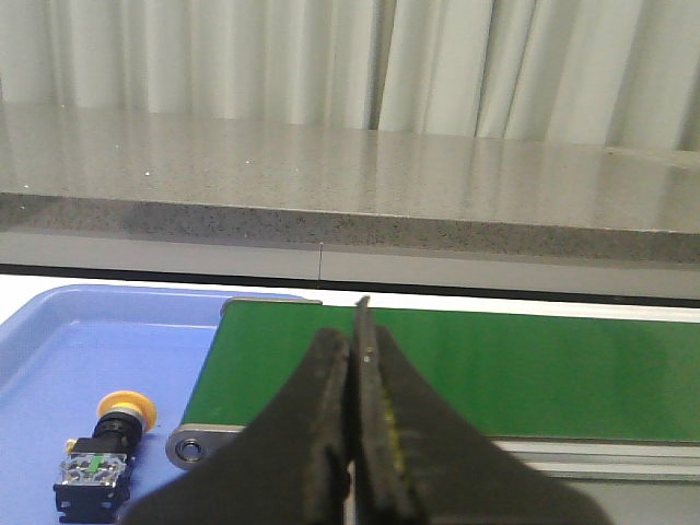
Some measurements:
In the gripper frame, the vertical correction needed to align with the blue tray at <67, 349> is 17.8 cm down.
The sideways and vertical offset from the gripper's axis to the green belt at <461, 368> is 7.9 cm right and 13.9 cm down.
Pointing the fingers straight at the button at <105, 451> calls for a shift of 14.3 cm left and 15.9 cm down.
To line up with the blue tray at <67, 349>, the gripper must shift left.
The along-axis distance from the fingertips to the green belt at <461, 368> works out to 21.7 cm.
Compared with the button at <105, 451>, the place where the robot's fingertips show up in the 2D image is higher.
